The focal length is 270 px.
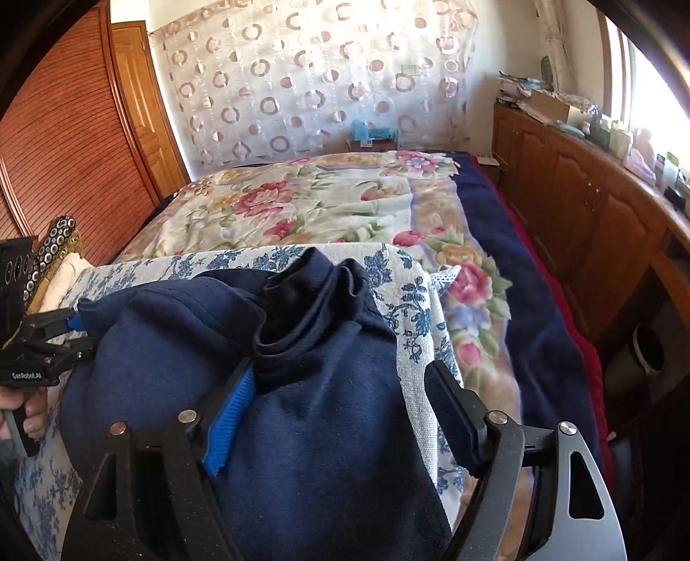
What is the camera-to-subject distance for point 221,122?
1.61m

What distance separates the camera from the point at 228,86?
1384 mm

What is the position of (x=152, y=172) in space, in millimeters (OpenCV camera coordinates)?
(-1052, -667, 1084)

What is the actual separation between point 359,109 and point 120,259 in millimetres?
1685

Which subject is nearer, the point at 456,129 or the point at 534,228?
the point at 534,228

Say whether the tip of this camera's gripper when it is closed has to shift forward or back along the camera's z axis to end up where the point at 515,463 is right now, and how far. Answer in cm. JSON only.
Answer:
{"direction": "back", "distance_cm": 8.0}

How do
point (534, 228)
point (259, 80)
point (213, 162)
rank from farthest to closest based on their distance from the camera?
point (213, 162) > point (259, 80) > point (534, 228)

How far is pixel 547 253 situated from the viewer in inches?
35.91

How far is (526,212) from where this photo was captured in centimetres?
106.3

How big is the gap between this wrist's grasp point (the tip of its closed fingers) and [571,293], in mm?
1085

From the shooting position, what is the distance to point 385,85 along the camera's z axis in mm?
1357

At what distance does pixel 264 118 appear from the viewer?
5.238 ft

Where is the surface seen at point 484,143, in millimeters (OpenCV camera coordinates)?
(1031, -1092, 1527)

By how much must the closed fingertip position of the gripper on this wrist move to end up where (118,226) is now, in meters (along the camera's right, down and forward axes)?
(-1.080, -0.361, 0.788)

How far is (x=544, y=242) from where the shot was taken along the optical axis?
936 millimetres

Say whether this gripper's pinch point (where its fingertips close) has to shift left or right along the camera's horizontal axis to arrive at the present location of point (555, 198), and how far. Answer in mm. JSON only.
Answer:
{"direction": "right", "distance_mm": 912}

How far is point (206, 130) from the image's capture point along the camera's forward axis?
1.65 metres

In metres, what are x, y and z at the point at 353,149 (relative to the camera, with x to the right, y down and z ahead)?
(0.078, -1.031, 1.726)

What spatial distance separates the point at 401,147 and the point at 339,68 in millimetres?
731

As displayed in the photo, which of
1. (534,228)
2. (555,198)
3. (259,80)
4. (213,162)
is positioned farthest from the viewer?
(213,162)

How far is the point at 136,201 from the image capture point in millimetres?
1018

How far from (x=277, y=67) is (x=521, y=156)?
163.4cm

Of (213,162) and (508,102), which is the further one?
(213,162)

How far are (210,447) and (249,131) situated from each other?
216.6 centimetres

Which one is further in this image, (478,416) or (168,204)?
(168,204)

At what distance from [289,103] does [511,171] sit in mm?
1513

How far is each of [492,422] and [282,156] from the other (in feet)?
7.01
